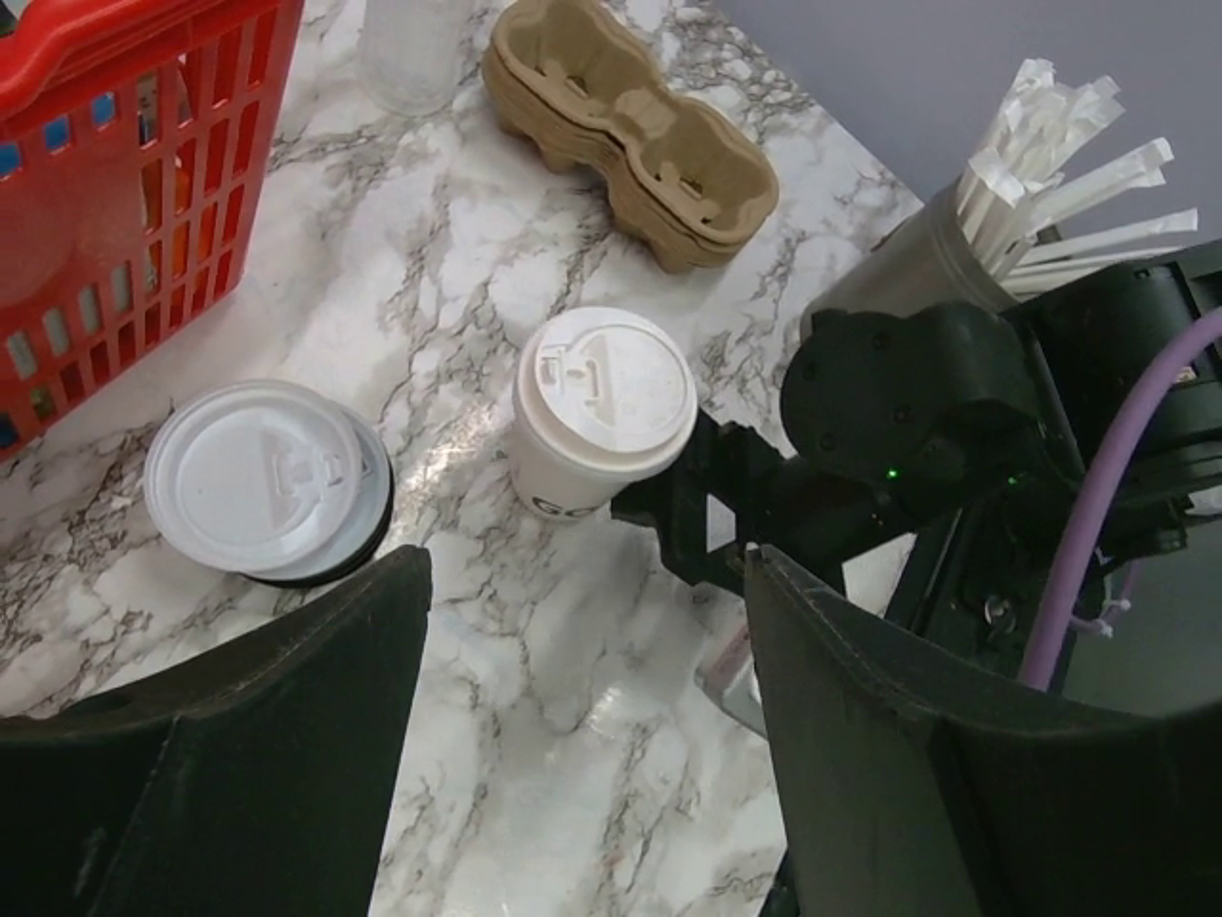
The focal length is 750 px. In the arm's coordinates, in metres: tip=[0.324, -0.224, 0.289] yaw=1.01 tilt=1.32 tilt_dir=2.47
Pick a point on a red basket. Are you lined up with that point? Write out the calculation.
Red basket: pixel (138, 104)
Spot straight below the gripper: (392, 707)
Gap right in the picture ≈ -0.123 m
Gap up in the picture ≈ 0.154 m
Picture right, in the arm's axes = (cos(yaw), sin(yaw)) = (cos(1.01), sin(1.01)) = (0.532, 0.847)
Picture up, in the arm's axes = (-sin(yaw), cos(yaw)) = (-0.847, 0.532)
Move = gap right × picture right + gap up × picture up = -0.123 × (0.532, 0.847) + 0.154 × (-0.847, 0.532) = (-0.196, -0.022) m
Goal = tip + move = (0.324, -0.224) + (-0.196, -0.022) = (0.128, -0.246) m
Distance to move = √((-0.196)² + (-0.022)²) = 0.197 m
Lined up (within 0.02 m)? 0.197 ≥ 0.02, so no
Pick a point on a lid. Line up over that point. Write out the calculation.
Lid: pixel (252, 472)
Spot straight below the gripper: (392, 707)
Gap right in the picture ≈ -0.081 m
Gap up in the picture ≈ 0.098 m
Picture right, in the arm's axes = (cos(yaw), sin(yaw)) = (cos(1.01), sin(1.01)) = (0.532, 0.847)
Picture up, in the arm's axes = (-sin(yaw), cos(yaw)) = (-0.847, 0.532)
Move = gap right × picture right + gap up × picture up = -0.081 × (0.532, 0.847) + 0.098 × (-0.847, 0.532) = (-0.126, -0.016) m
Goal = tip + move = (0.324, -0.224) + (-0.126, -0.016) = (0.198, -0.240) m
Distance to move = √((-0.126)² + (-0.016)²) = 0.127 m
Lined up to begin with (within 0.02 m)? 0.127 ≥ 0.02, so no
